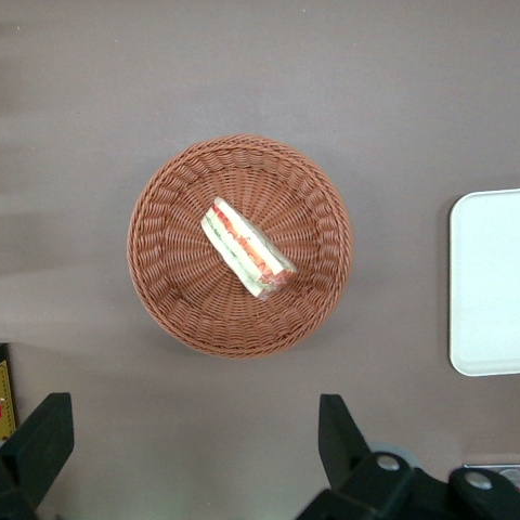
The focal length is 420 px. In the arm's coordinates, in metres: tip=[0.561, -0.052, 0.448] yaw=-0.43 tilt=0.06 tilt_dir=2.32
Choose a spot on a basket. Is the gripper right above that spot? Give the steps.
Basket: pixel (190, 291)
Going straight down, the gripper lands at: (235, 268)
Gap right in the image ≈ -0.070 m
Gap up in the image ≈ -0.047 m
Image right, in the arm's axes = (cos(yaw), sin(yaw)) = (cos(-0.43), sin(-0.43)) = (0.909, -0.417)
Image up, in the arm's axes = (-sin(yaw), cos(yaw)) = (0.417, 0.909)
Move = gap right × image right + gap up × image up = -0.070 × (0.909, -0.417) + (-0.047) × (0.417, 0.909) = (-0.083, -0.014) m
Goal = tip + move = (0.561, -0.052) + (-0.083, -0.014) = (0.478, -0.066) m
Length of the move = √((-0.083)² + (-0.014)²) = 0.084 m
Lined up (within 0.02 m)? 0.084 ≥ 0.02, so no
